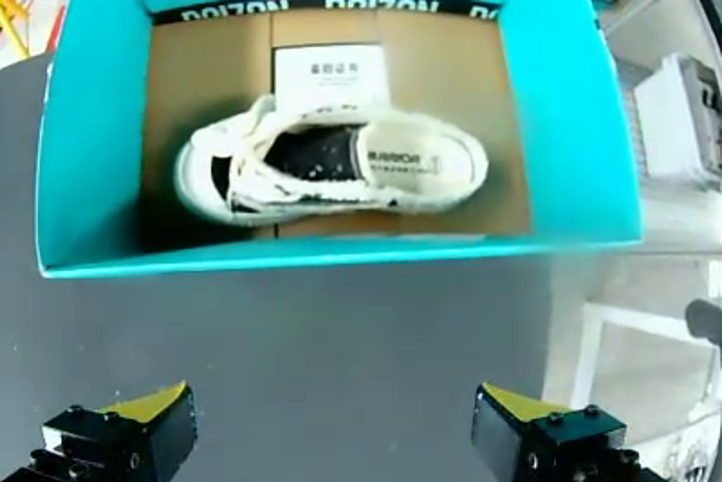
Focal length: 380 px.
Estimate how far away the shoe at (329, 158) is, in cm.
27.7
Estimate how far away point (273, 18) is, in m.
0.339
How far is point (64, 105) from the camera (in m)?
0.207
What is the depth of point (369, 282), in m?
0.348
